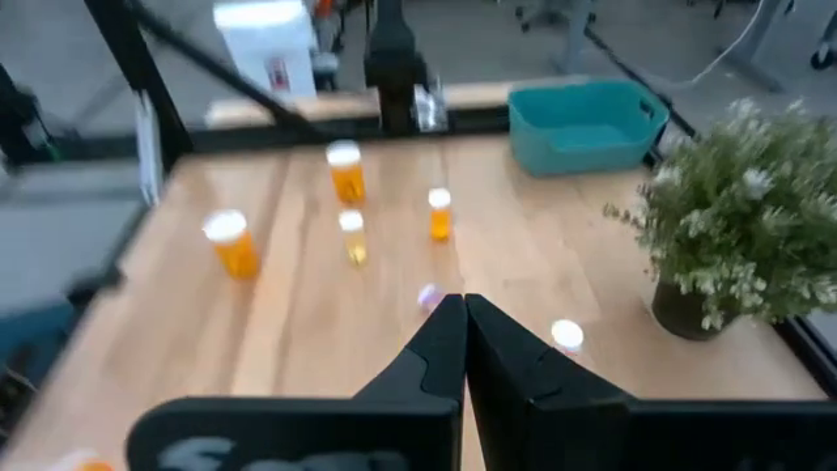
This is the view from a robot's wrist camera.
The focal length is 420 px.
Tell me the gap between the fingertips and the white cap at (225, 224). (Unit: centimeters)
42.6

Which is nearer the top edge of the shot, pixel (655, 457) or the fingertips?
the fingertips

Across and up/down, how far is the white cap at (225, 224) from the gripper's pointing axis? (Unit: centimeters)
left: 22.7 and down: 9.4

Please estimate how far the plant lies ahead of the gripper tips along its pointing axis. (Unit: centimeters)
19.2

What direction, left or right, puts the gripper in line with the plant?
right

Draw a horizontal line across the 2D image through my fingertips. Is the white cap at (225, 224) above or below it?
above

